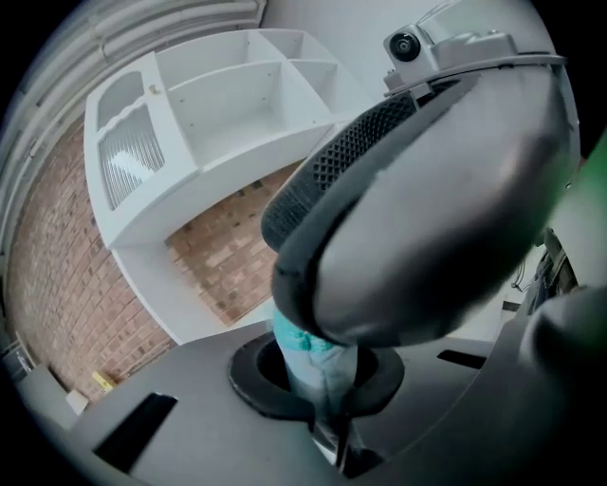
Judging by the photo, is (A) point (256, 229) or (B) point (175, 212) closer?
(B) point (175, 212)

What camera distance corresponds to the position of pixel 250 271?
1.953ft

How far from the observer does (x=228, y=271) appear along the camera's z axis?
0.556 m

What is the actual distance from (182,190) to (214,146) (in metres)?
0.335

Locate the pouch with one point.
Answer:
[310, 353]

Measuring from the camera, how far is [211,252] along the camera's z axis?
527mm

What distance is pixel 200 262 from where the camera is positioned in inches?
20.00

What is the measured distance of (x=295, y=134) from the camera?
33.7 cm

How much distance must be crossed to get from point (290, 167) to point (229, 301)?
2.241 ft

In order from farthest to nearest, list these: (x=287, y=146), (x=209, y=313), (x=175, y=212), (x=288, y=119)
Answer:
1. (x=288, y=119)
2. (x=209, y=313)
3. (x=287, y=146)
4. (x=175, y=212)

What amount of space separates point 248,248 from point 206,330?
0.353 m

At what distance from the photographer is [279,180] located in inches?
24.84

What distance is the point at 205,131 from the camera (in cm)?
41.9

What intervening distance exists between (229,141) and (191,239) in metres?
0.427

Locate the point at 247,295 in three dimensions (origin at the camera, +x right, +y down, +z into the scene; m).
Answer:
(-0.275, 0.240, 0.589)

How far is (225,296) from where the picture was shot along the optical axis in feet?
1.805

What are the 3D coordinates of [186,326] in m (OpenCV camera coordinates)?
(-0.339, 0.233, 0.291)

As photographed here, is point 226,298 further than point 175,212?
Yes
